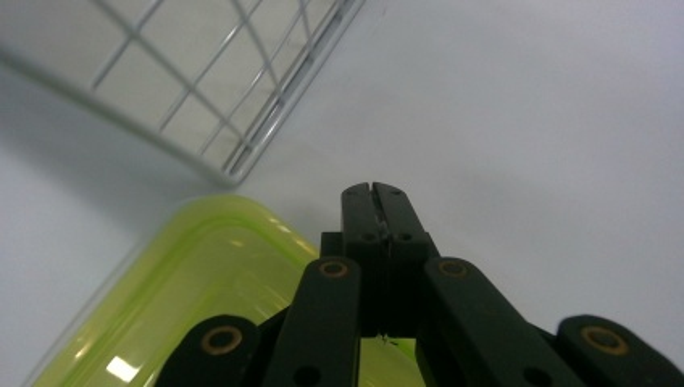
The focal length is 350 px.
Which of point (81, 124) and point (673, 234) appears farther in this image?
point (81, 124)

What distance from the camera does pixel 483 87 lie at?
16.0cm

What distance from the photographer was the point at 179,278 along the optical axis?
6.13 inches

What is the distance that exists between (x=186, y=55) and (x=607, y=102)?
190mm

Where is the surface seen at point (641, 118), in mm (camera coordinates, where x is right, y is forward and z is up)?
(132, 153, 33)

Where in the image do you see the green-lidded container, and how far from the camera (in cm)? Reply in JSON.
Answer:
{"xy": [200, 297], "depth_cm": 15.4}

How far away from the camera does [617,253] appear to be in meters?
0.146

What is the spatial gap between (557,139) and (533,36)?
51mm

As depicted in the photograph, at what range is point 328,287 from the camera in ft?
0.217

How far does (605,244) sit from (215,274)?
168 mm

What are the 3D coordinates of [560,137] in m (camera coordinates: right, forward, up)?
(0.097, 0.154, 0.024)

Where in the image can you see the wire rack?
(242, 104)

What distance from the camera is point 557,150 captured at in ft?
0.502

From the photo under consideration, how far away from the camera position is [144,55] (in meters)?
0.160

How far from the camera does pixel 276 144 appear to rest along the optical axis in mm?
161

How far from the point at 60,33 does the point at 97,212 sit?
0.284 ft

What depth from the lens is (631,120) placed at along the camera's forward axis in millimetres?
153
